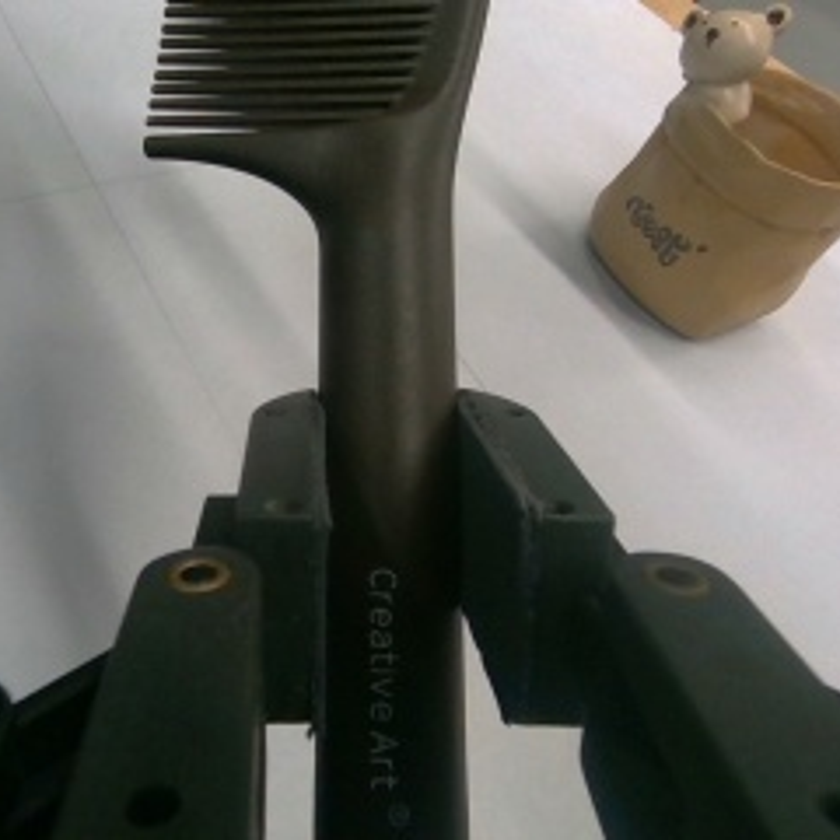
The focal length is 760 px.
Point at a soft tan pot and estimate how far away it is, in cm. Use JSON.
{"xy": [733, 201], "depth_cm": 26.1}
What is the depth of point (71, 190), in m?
0.302
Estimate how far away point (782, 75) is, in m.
0.287
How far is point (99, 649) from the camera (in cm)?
19.9
